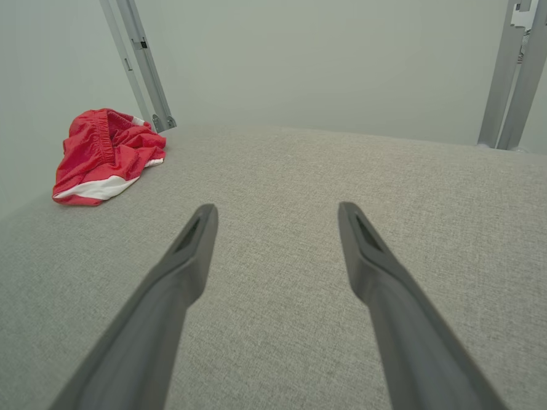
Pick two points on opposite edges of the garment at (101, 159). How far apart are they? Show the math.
Real size ≈ 11.9 cm
Opposite edges: (63, 151), (143, 169)
Size in pixels = √((143 − 63)² + (169 − 151)²) = 82 px
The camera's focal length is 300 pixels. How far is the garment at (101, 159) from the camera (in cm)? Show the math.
Depth = focal length × real size ÷ size in pixels = 300 × 11.9 ÷ 82 = 43.5 cm
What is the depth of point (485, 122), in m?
0.62
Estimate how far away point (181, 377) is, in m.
0.20
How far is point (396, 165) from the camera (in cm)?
36.1
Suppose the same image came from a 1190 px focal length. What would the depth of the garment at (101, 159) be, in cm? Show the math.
Depth = focal length × real size ÷ size in pixels = 1190 × 11.9 ÷ 82 = 172.7 cm
